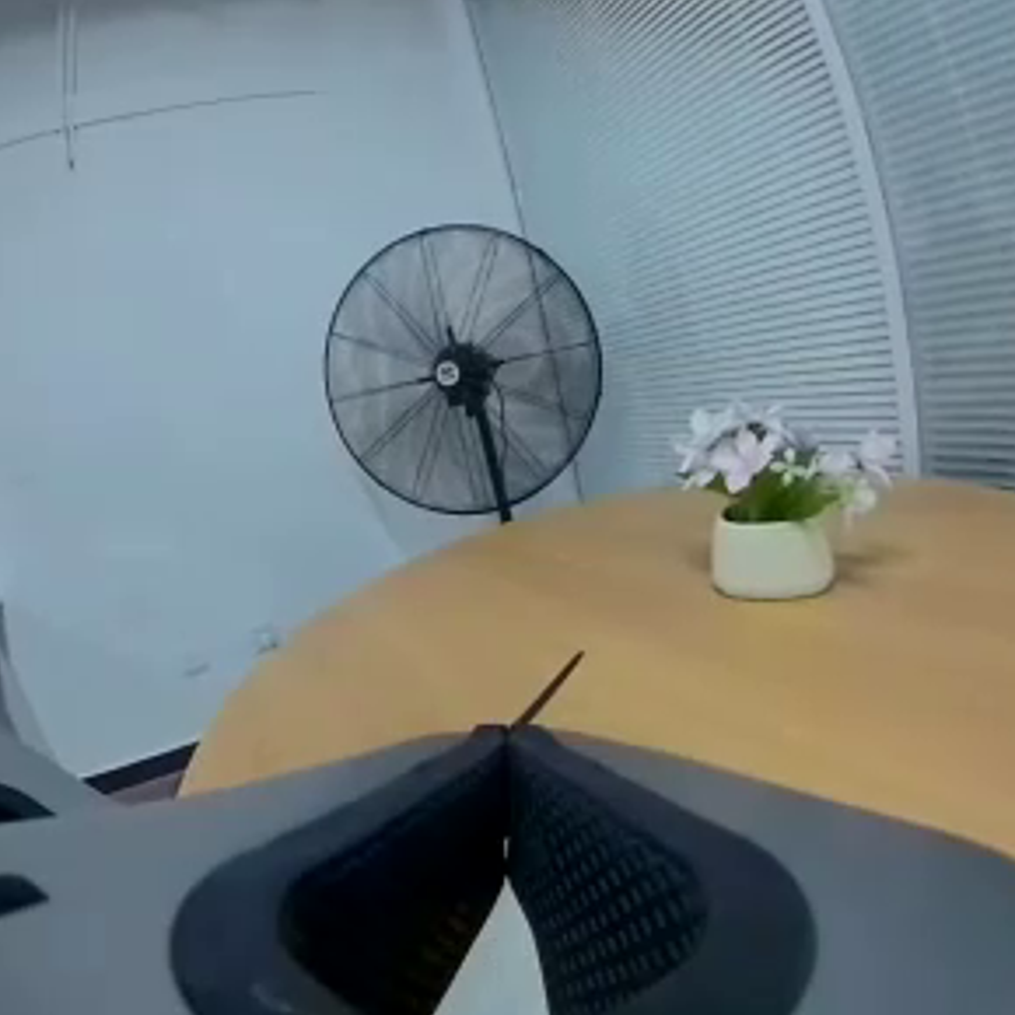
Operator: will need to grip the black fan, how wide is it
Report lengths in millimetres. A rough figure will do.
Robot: roughly 761 mm
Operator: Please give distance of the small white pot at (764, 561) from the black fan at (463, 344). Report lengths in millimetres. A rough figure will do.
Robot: roughly 1094 mm
